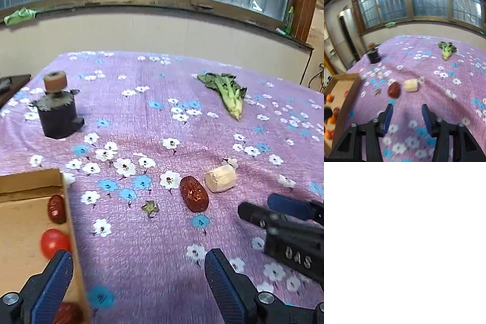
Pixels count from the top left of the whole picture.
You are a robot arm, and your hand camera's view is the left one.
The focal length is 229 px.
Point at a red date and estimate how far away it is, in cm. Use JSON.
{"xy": [194, 194], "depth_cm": 23.7}
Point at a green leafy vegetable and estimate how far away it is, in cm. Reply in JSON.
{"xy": [227, 93], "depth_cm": 40.3}
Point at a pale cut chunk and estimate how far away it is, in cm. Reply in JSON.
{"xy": [220, 178], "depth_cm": 25.0}
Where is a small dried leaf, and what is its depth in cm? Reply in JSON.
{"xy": [150, 208], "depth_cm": 24.7}
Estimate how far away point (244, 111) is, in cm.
39.9
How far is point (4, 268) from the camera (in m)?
0.187
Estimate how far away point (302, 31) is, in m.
0.815
